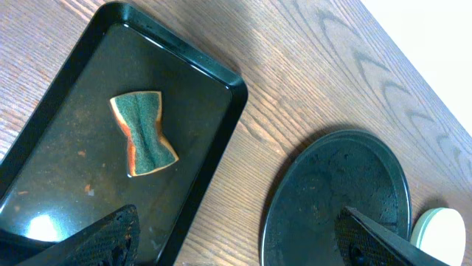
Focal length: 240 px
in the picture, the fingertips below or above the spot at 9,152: Below.
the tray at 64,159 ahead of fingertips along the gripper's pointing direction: 14.4 cm.
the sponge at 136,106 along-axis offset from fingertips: 17.5 cm.
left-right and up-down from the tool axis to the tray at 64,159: Left 18.5 cm, down 6.5 cm.
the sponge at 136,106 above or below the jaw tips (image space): Above.
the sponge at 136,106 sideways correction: Left 11.0 cm.
